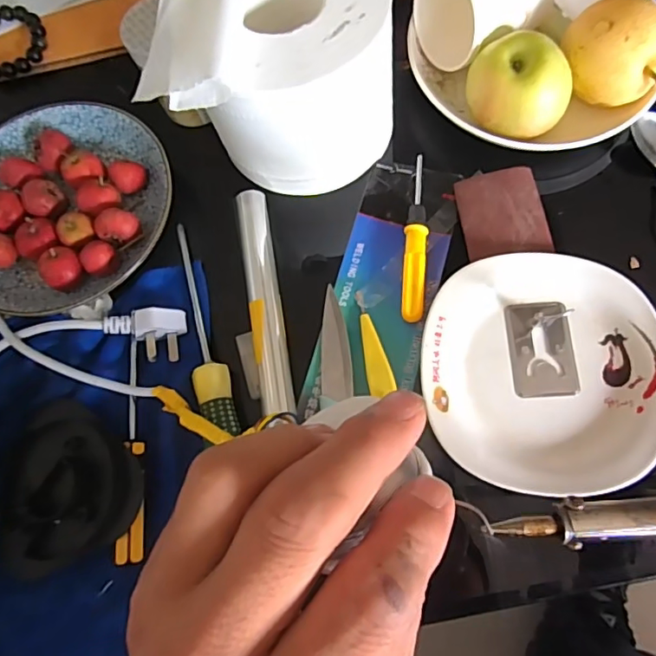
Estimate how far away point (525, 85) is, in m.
0.36
